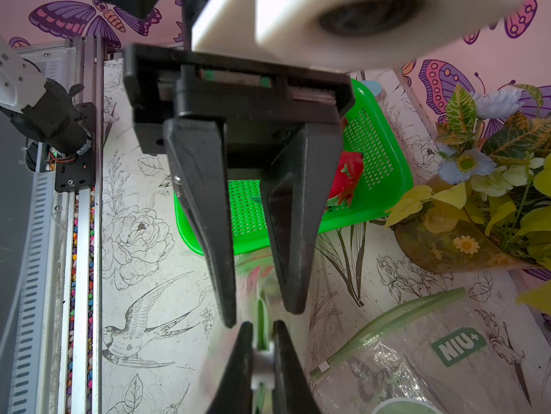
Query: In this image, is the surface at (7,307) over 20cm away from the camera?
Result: Yes
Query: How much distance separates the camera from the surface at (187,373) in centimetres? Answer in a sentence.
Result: Relative to the camera, the surface at (187,373) sits at a depth of 35.7cm.
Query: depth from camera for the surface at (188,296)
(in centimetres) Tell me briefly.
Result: The camera is separated from the surface at (188,296) by 39.4cm.
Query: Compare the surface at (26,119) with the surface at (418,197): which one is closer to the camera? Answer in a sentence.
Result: Between the surface at (26,119) and the surface at (418,197), the one more in the foreground is the surface at (418,197).
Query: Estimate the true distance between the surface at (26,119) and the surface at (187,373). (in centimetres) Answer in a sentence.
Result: Taking depth into account, the surface at (26,119) and the surface at (187,373) are 44.6cm apart.
